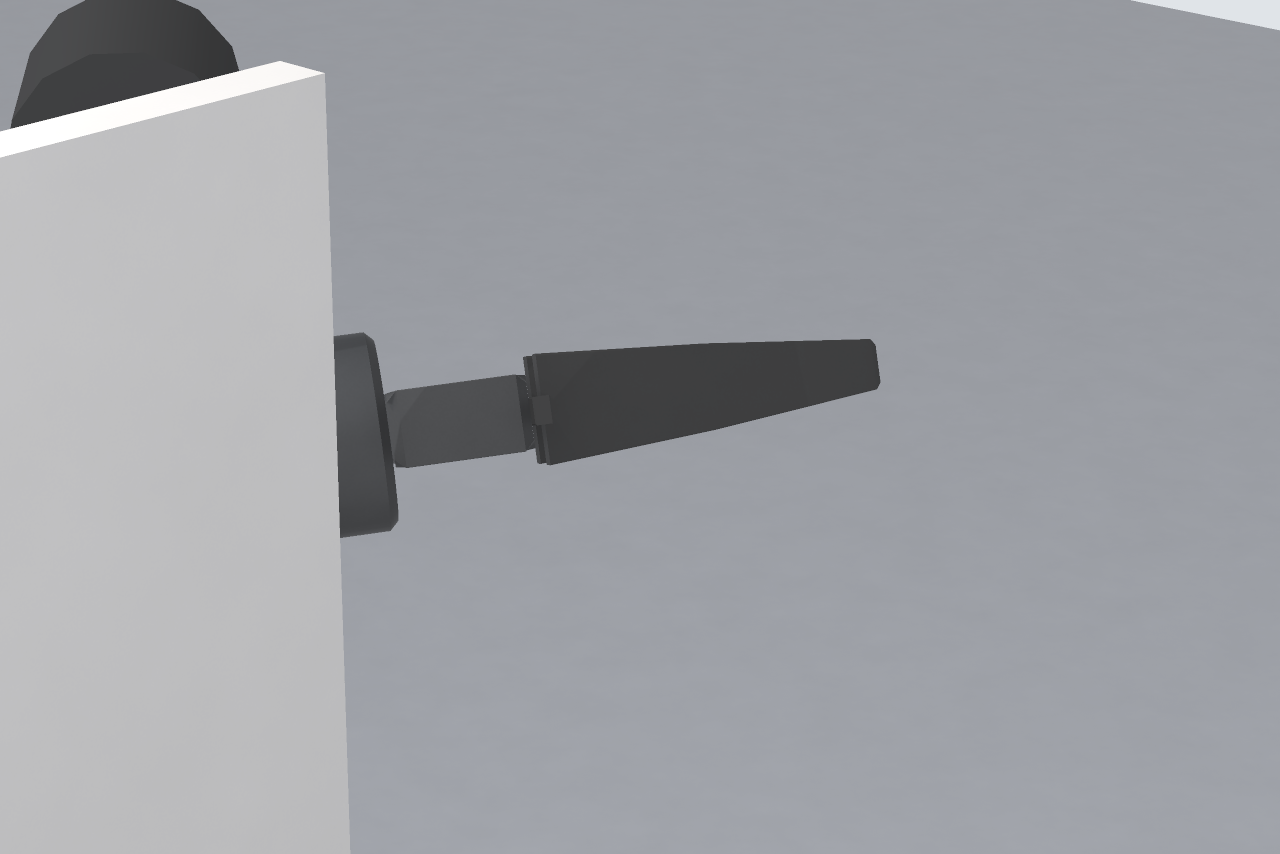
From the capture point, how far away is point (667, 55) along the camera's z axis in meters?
5.364

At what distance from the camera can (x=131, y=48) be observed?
36.78 inches

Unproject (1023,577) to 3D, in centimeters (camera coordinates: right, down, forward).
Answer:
(42.3, 16.6, 333.4)

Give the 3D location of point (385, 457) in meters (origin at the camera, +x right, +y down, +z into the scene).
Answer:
(-0.083, 0.010, 0.989)

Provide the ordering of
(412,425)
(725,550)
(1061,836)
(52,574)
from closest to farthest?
(52,574), (412,425), (1061,836), (725,550)

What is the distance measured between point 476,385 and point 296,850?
16.1 centimetres

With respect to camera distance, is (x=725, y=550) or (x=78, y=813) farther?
(x=725, y=550)

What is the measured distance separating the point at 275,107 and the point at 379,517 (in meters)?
0.173

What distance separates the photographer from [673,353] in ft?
3.312

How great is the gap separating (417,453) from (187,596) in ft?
0.331

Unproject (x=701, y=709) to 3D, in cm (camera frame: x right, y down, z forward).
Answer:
(6.2, 28.4, 303.6)

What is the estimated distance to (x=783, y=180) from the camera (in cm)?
468.2

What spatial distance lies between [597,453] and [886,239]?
3447 mm

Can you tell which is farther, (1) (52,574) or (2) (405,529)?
(2) (405,529)

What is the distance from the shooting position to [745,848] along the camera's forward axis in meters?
2.780

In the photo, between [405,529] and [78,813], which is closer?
[78,813]

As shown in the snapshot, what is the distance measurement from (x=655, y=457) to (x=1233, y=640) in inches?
30.79

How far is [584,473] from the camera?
359.7 centimetres

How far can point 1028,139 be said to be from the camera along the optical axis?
4.898m

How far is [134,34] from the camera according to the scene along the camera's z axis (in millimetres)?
950

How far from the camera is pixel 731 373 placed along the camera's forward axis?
3.325ft

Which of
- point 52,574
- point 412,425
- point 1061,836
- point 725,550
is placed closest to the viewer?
point 52,574

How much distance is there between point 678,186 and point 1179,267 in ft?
2.625
